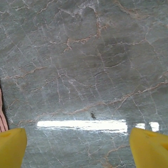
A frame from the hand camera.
- range the grey veined stone-look table at (104, 63) to the point at (165, 144): 7.8 centimetres
- the point at (52, 84) ↔ the point at (141, 22) distance: 10.1 centimetres
- the point at (52, 84) depth (from camera): 14.3 centimetres
- straight-line distance the point at (8, 51) to the point at (27, 107): 6.6 centimetres
- viewer distance to the grey veined stone-look table at (104, 63): 12.8 centimetres
- the point at (100, 131) distance from viewpoint: 14.4 centimetres
